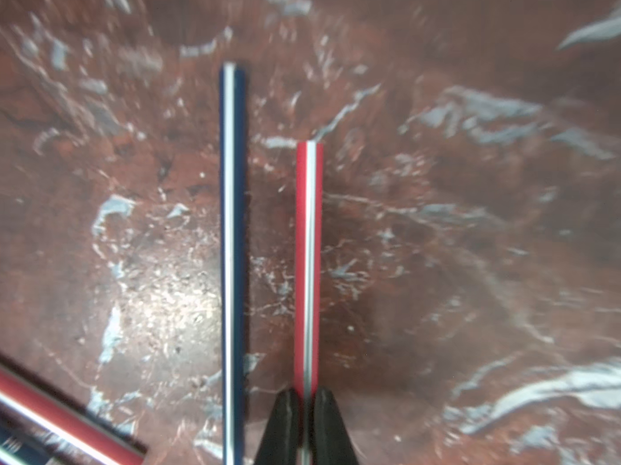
**Length of the straight line joining the dark pencil at pixel column 231, row 249 and the surface at column 476, row 396? No need to be exact.**
0.10 meters.

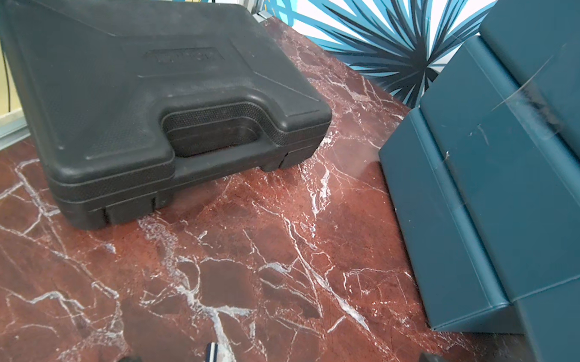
**Length of the straight line joining the surface at column 31, row 157 and the flat black case at pixel column 136, row 104? No need to be exact.**
0.10 meters.

